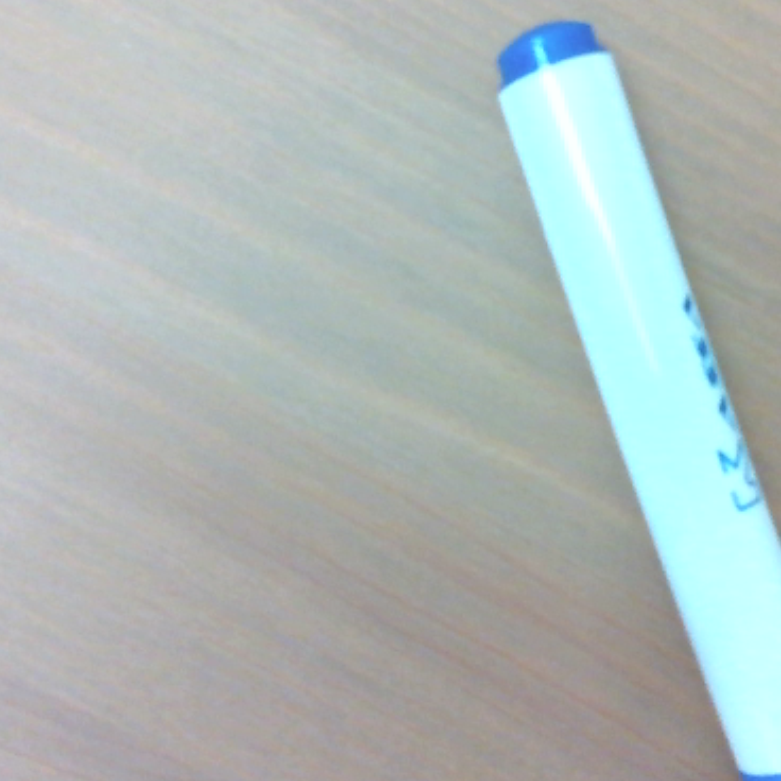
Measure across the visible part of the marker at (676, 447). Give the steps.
Actual span ≈ 1.6 cm
Endpoints: (627, 465), (739, 425)
Span in pixels = √((739 − 627)² + (465 − 425)²) = 119 px
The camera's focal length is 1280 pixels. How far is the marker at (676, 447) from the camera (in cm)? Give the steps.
Distance = focal length × actual span / span in pixels = 1280 × 1.6 / 119 = 17.2 cm
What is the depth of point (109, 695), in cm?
17.1
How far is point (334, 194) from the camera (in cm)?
17.4
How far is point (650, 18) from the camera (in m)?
0.178
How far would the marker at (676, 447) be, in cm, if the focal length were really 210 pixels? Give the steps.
Distance = focal length × actual span / span in pixels = 210 × 1.6 / 119 = 2.8 cm
